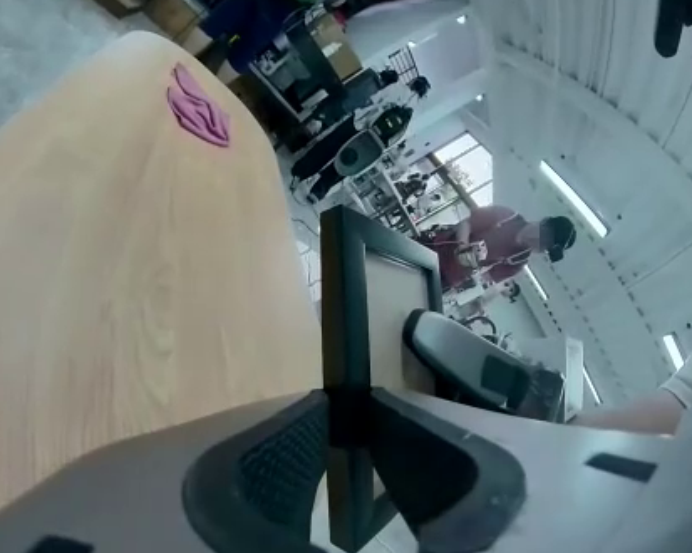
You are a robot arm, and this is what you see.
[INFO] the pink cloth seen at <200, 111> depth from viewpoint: 391 mm
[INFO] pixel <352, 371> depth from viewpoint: 102 mm
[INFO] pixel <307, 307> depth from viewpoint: 456 mm
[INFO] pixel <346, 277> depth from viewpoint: 109 mm
